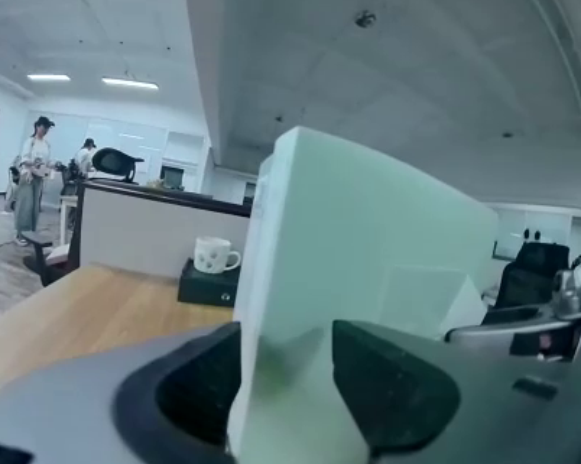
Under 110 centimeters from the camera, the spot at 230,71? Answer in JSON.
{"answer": false}

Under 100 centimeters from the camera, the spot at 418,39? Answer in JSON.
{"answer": false}

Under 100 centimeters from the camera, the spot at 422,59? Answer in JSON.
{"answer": false}

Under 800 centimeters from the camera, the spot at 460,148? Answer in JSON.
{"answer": true}

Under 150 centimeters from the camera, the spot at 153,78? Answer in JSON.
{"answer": false}

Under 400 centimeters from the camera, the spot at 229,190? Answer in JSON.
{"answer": false}

